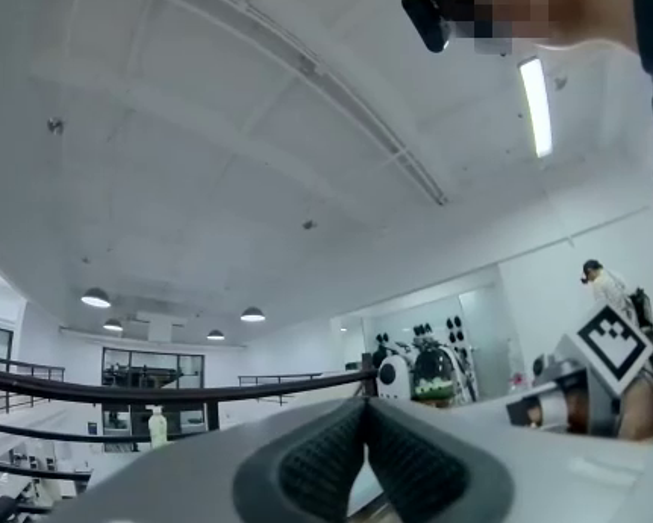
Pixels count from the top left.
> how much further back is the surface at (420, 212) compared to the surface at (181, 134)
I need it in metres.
I'd say 1.42 m.
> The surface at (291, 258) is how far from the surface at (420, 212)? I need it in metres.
roughly 3.15 m
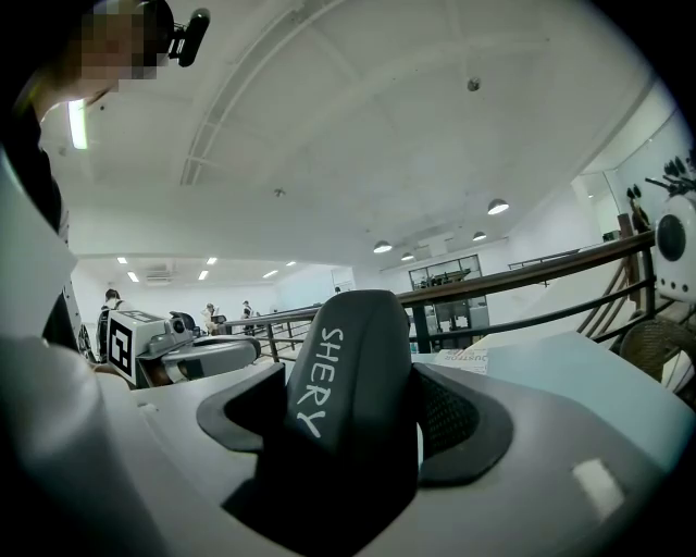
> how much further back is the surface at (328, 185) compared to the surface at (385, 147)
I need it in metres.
I'd say 0.82 m.
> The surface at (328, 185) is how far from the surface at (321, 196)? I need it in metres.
roughly 0.39 m
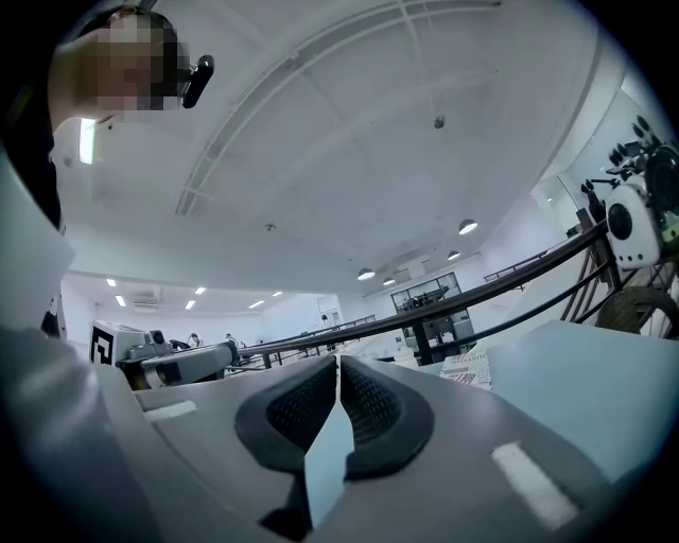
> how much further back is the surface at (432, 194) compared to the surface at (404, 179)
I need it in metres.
I'd say 0.57 m.
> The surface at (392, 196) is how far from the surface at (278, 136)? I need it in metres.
roughly 2.92 m
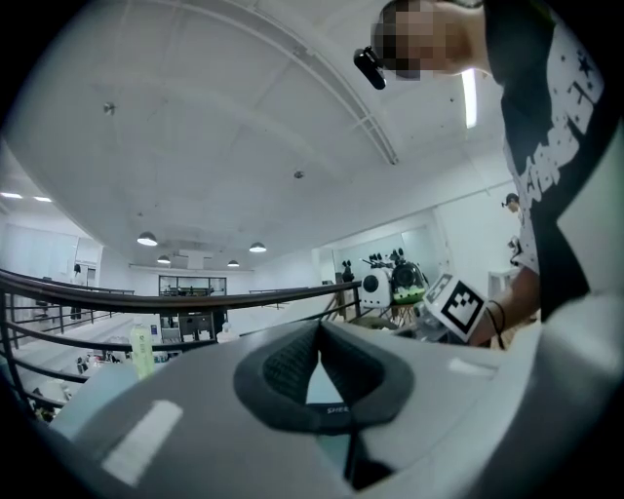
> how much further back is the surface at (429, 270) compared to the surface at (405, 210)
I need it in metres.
I'd say 1.11 m.
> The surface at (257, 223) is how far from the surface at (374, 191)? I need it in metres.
roughly 4.27 m
